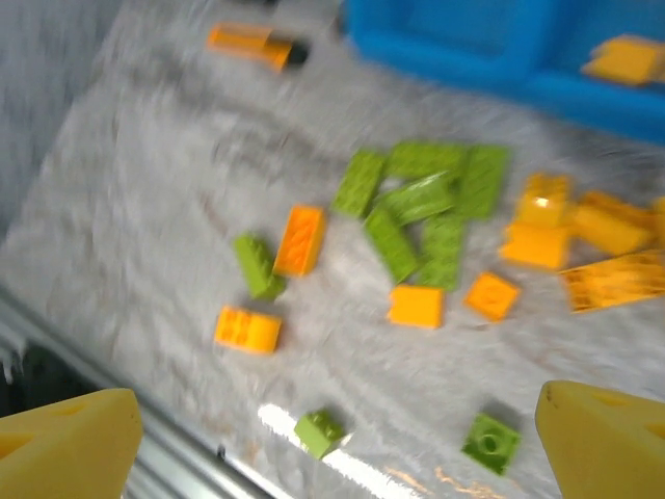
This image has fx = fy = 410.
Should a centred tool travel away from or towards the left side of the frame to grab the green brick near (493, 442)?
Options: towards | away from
away from
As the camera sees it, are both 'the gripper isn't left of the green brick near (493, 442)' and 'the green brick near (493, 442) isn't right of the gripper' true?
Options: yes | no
no
